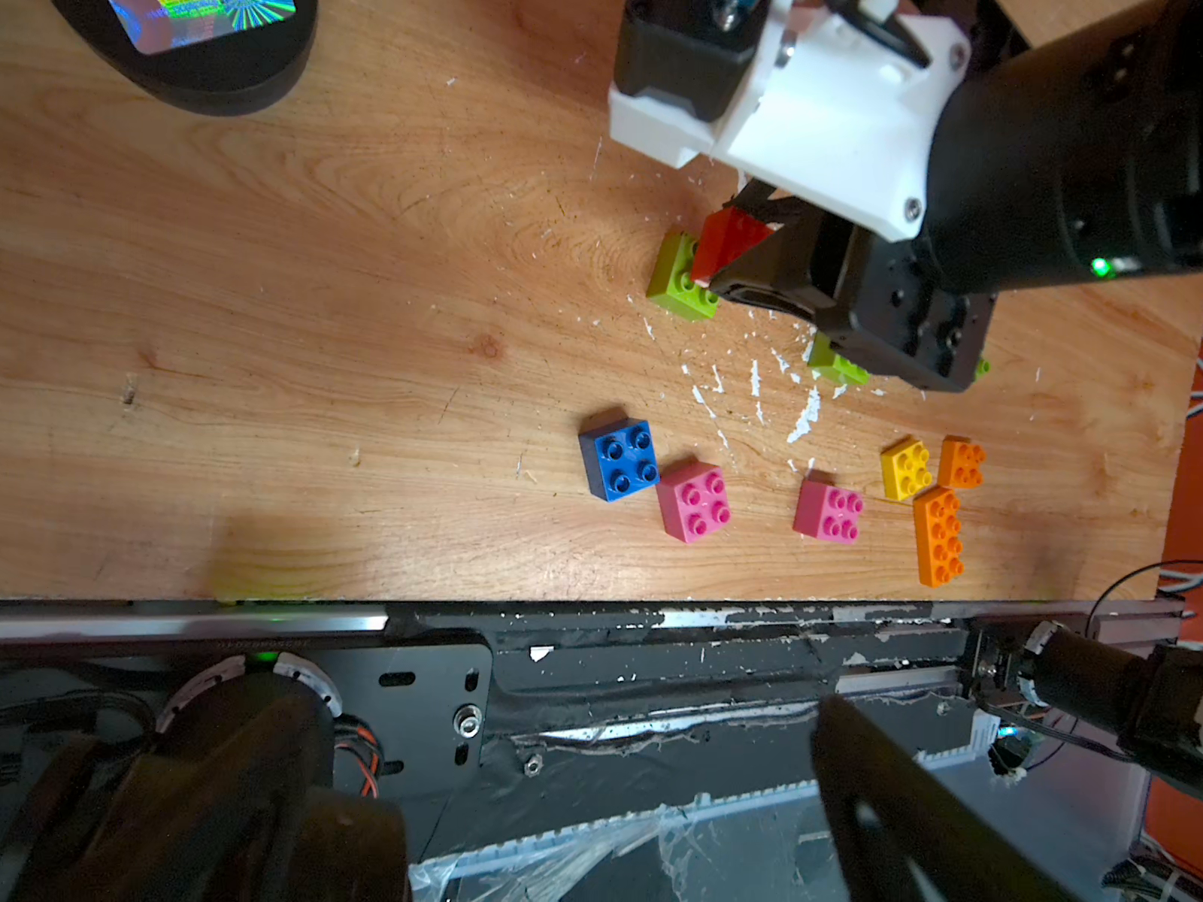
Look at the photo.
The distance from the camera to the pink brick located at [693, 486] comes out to 10.5 in.
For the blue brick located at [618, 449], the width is 1.4 in.
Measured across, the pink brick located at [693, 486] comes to 1.4 in.
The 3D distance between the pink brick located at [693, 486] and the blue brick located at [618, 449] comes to 1.9 in.
